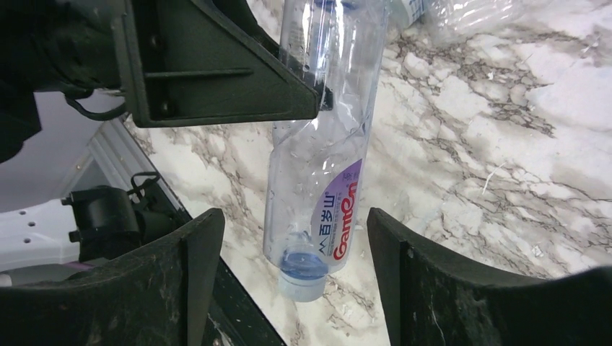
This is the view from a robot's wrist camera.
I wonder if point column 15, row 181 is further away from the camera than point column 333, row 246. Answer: Yes.
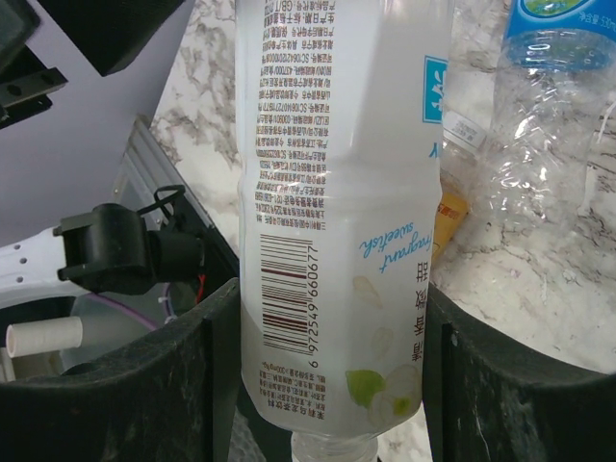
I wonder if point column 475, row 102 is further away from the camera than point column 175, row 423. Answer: Yes.
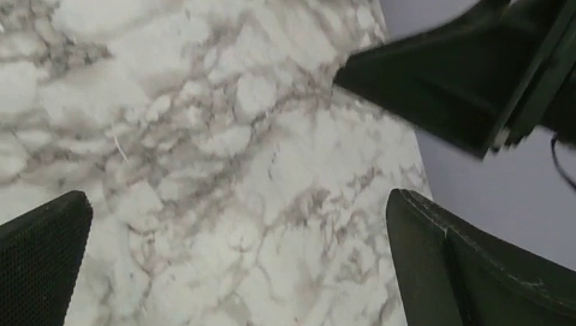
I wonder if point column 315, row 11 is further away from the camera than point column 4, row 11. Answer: Yes.
